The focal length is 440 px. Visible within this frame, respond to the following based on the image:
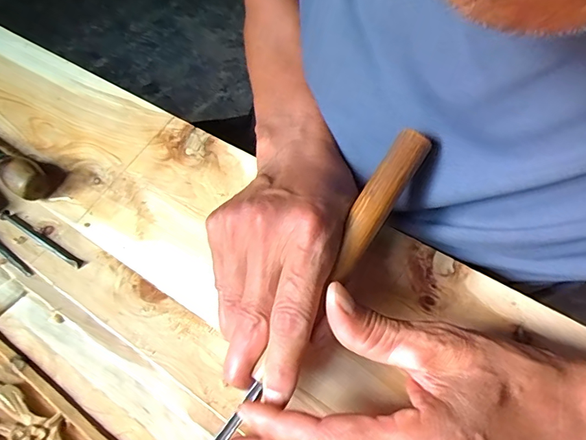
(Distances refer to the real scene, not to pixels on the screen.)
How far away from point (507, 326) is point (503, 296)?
0.019 meters

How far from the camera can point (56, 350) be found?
0.900 ft

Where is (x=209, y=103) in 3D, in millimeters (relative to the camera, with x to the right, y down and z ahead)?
(-232, -322, 1206)

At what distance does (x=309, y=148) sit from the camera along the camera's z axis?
0.289m

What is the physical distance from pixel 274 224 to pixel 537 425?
0.148 m

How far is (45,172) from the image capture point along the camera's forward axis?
0.340 metres

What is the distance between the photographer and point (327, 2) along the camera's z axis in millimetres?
254

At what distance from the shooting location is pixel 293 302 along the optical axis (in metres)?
0.219

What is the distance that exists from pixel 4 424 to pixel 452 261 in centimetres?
29.1

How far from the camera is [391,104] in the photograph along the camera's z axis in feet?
0.849

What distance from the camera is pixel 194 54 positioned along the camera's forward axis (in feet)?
4.391

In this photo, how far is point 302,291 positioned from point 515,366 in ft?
0.340

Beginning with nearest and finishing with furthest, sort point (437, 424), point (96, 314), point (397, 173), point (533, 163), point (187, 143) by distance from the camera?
point (437, 424), point (533, 163), point (397, 173), point (96, 314), point (187, 143)

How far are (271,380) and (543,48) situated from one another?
0.627ft

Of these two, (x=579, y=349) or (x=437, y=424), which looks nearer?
(x=437, y=424)

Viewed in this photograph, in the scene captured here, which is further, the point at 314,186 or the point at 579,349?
the point at 579,349

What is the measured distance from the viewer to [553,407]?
0.205 m

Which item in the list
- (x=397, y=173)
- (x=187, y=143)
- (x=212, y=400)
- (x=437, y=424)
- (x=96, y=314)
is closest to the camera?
(x=437, y=424)

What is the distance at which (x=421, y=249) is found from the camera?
31.1 cm

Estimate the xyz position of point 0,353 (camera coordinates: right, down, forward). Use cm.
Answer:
(-18.5, 8.4, 26.6)

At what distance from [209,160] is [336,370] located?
0.616ft

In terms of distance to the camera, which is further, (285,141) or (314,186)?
(285,141)

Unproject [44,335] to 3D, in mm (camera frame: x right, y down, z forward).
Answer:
(-164, 76, 279)
